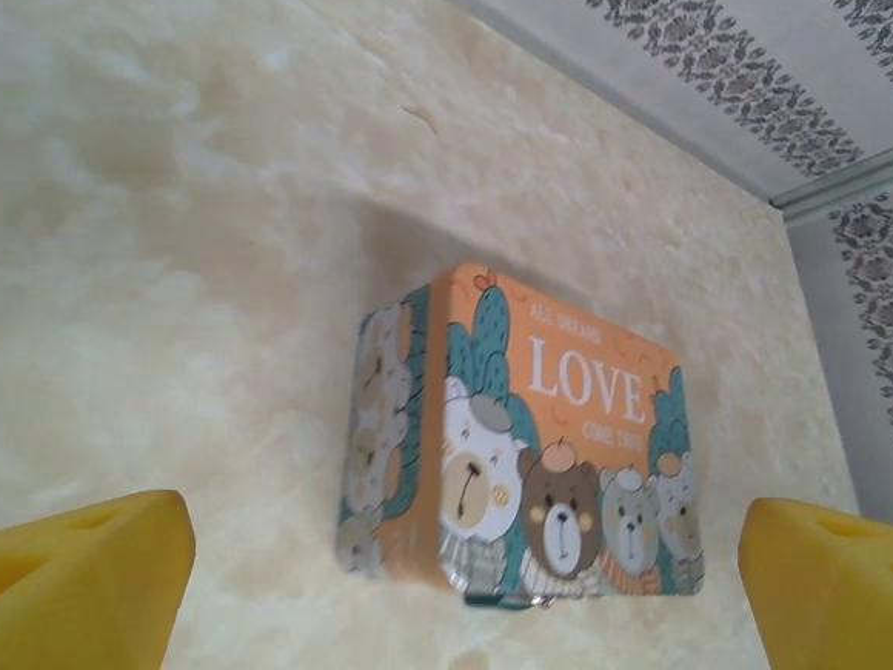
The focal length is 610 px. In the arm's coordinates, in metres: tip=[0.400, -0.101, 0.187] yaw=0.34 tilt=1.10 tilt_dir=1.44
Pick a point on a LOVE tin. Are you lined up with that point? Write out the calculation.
LOVE tin: at (516, 462)
Where the gripper would land if lowered straight down: (136, 566)
Error right in the picture ≈ 0.112 m
Error up in the picture ≈ 0.041 m
Picture right, in the arm's axes = (cos(yaw), sin(yaw)) = (cos(0.34), sin(0.34)) = (0.943, 0.333)
Picture up, in the arm's axes = (-sin(yaw), cos(yaw)) = (-0.333, 0.943)
Move = error right · picture right + error up · picture up = 0.112 · (0.943, 0.333) + 0.041 · (-0.333, 0.943) = (0.092, 0.076) m
New position = tip + move = (0.400, -0.101) + (0.092, 0.076) = (0.492, -0.025) m
Length of the move = √(0.092² + 0.076²) = 0.119 m
Lined up (within 0.02 m)? 0.119 ≥ 0.02, so no
